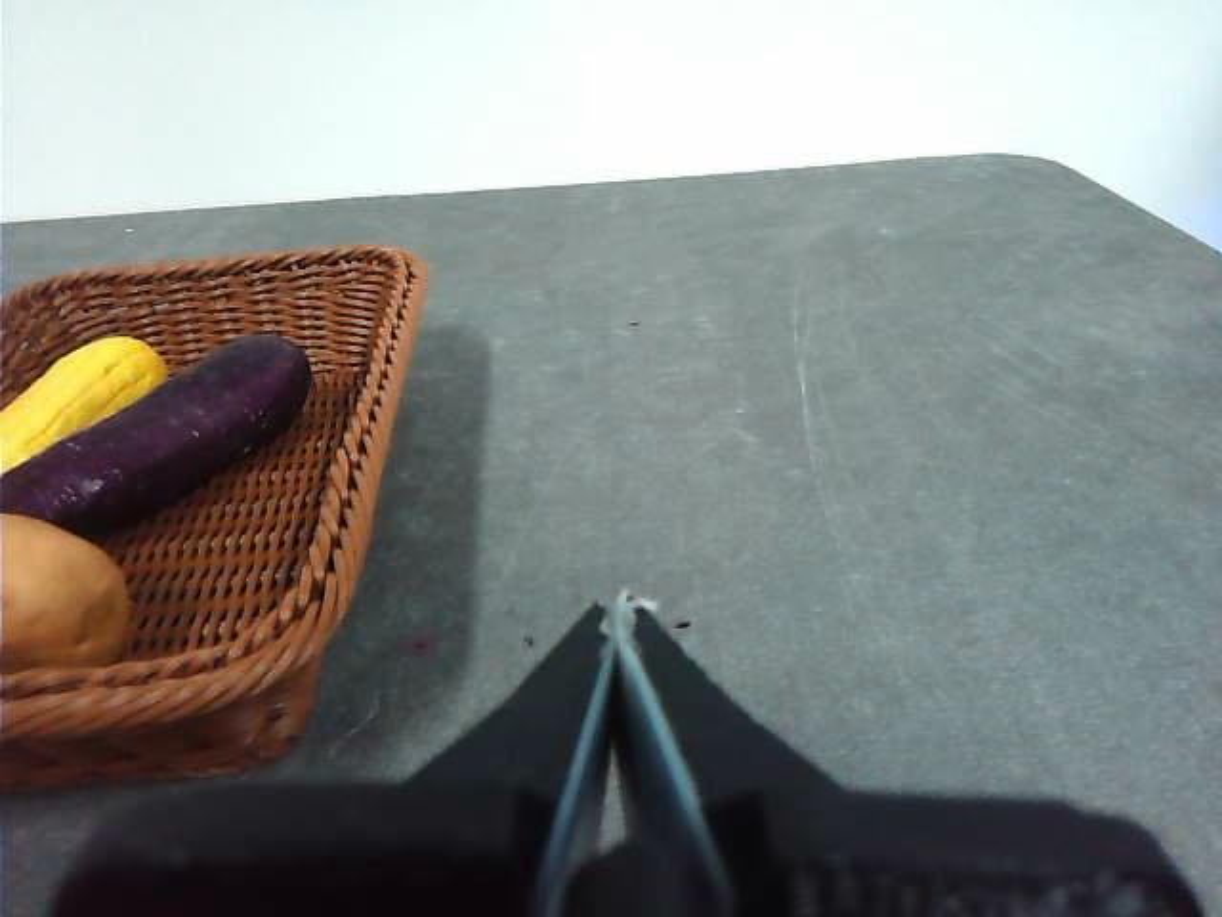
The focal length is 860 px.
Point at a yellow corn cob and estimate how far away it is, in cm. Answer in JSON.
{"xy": [104, 373], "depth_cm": 35.7}
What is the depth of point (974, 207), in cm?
64.0
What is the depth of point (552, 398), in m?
0.431
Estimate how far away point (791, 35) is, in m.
0.677
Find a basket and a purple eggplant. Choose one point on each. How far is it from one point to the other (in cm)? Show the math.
Basket: pixel (243, 572), depth ≈ 31.1 cm
Purple eggplant: pixel (121, 469), depth ≈ 30.5 cm
Offset in the image plane ≈ 5.5 cm
Depth offset = 31.1 − 30.5 = 0.6 cm
Total distance = √(offset in the image plane² + depth offset²) = √(5.5² + 0.6²) = 5.5 cm
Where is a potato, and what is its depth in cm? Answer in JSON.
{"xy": [65, 606], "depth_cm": 24.3}
